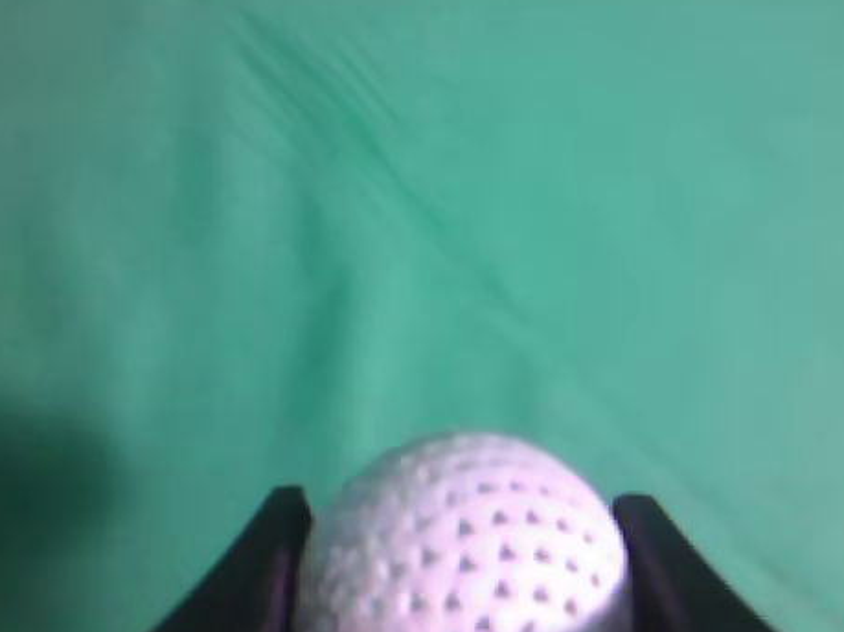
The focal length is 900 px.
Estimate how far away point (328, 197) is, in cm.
26.9
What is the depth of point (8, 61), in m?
0.281
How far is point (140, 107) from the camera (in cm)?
27.7
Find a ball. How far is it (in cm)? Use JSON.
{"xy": [466, 590], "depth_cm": 8.9}
